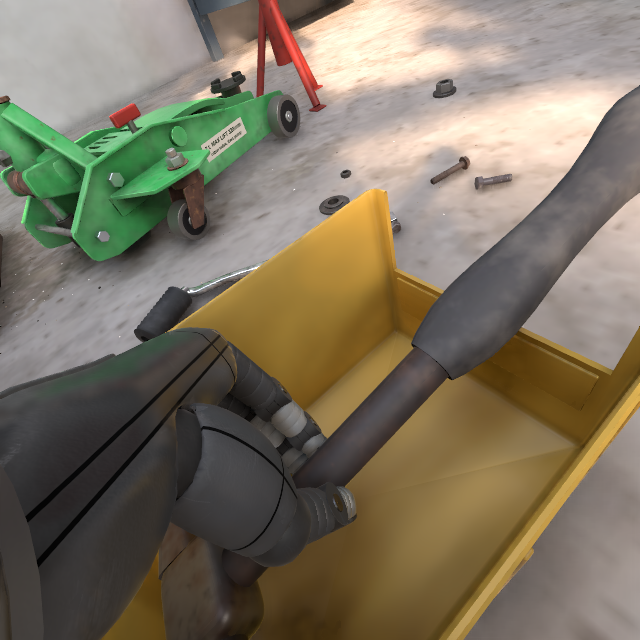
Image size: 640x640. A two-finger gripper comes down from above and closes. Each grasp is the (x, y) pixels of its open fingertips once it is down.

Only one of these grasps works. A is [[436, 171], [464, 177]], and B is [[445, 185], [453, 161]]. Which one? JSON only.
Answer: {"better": "A", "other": "slips"}

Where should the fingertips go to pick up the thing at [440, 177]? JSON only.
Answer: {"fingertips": [[438, 165], [462, 182]]}

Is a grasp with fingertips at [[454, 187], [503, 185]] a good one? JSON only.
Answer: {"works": false, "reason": "slips"}

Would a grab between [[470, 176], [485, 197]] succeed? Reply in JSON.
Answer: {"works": true}

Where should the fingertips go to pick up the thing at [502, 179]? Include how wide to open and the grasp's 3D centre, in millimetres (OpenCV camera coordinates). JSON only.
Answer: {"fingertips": [[483, 173], [488, 198]], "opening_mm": 55, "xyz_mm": [181, -147, 382]}

